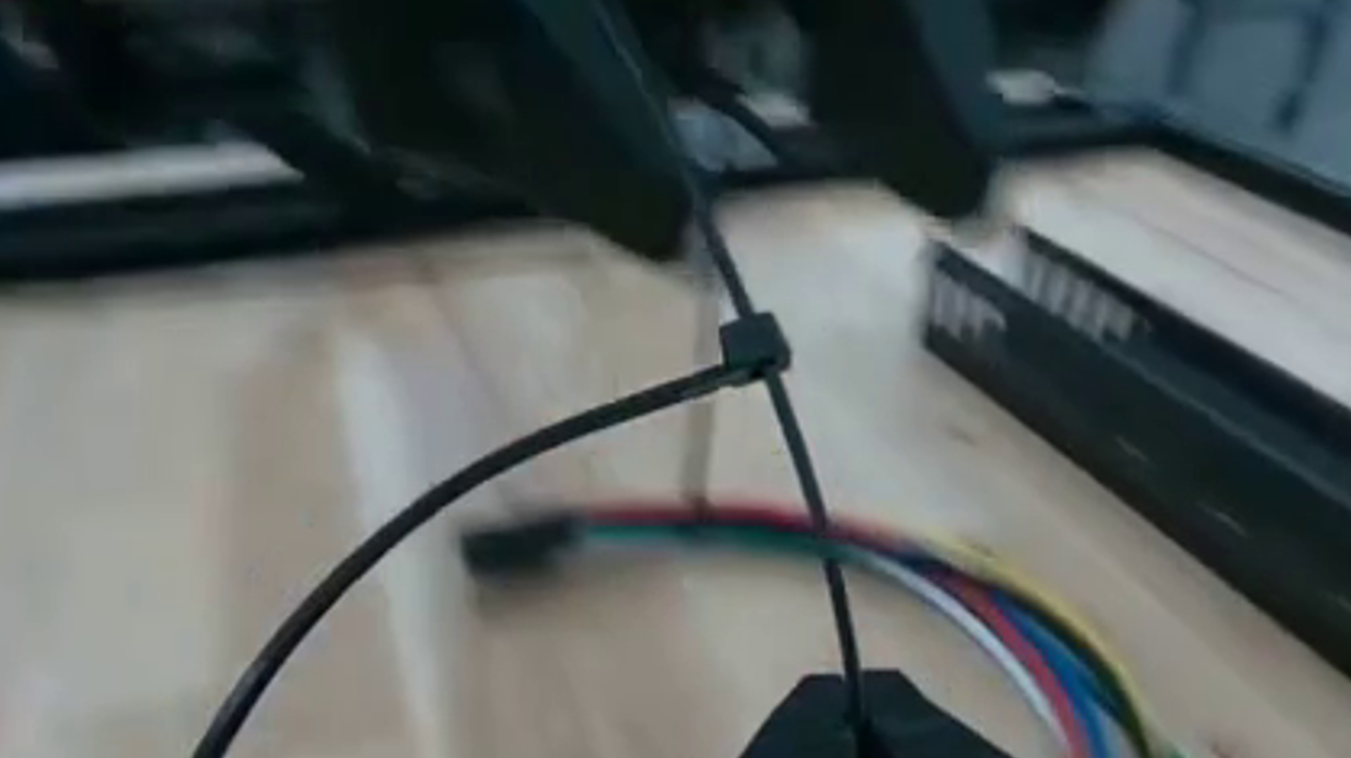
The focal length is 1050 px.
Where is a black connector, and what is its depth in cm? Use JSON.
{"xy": [511, 549], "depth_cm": 34.0}
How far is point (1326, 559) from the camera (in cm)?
30.0
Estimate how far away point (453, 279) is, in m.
0.508
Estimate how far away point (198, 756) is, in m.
0.261
